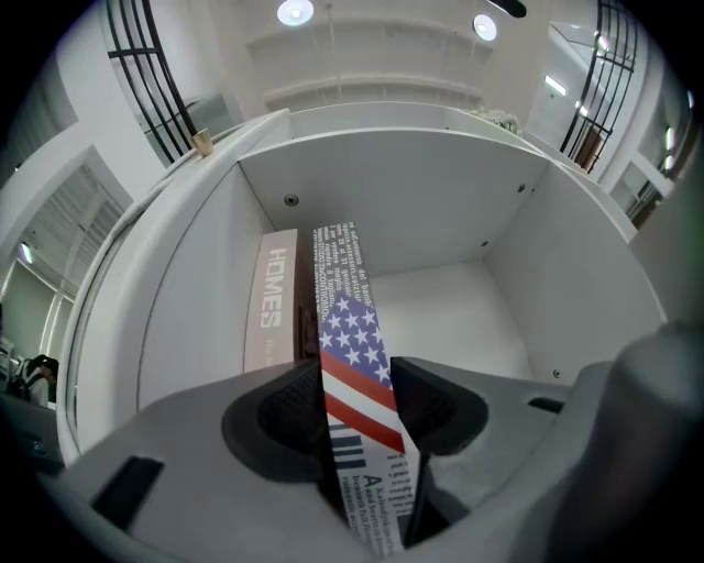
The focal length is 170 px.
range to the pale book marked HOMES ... 117 millimetres
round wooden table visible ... No
